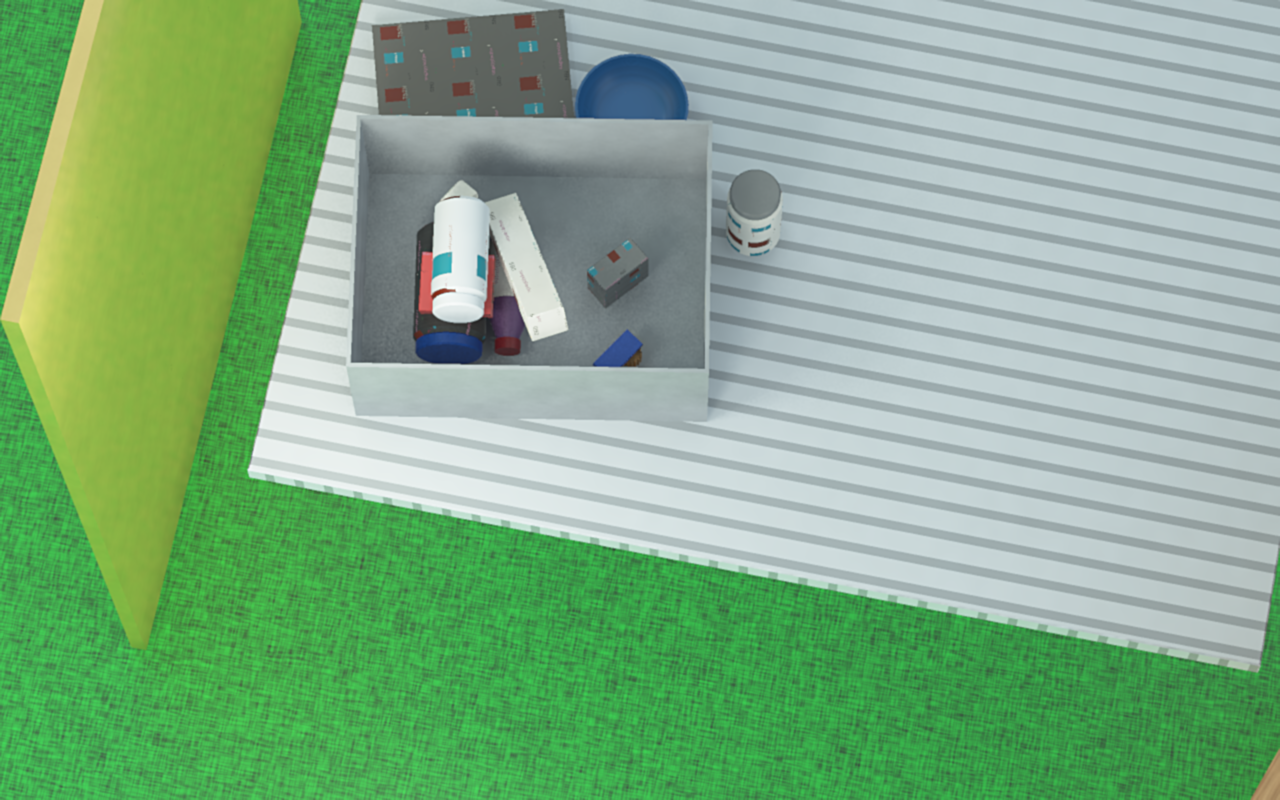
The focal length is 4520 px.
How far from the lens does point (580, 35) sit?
17.378 ft

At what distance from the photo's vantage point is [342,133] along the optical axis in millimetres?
5257

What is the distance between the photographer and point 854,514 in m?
5.106

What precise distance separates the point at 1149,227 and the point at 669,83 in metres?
0.580

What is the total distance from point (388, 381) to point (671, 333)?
352 mm

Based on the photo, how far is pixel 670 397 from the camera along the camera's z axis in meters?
5.063

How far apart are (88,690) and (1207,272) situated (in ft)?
5.417

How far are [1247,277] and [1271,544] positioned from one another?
321 millimetres

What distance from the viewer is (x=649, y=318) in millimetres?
5179

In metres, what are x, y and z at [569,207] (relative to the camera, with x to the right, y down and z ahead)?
(-0.081, -0.222, 5.224)

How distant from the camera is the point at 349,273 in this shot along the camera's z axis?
5.201 metres

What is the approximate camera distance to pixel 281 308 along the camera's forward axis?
6112 millimetres

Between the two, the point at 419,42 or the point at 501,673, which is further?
the point at 501,673

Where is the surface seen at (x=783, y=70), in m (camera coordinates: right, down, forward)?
(0.168, -0.385, 5.282)

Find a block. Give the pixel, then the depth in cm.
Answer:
[619,351], 512.9 cm

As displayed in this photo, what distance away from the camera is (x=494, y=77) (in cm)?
526.7

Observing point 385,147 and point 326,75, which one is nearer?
point 385,147

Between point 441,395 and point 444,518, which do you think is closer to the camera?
point 441,395

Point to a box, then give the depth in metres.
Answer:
(525,268), 5.055 metres
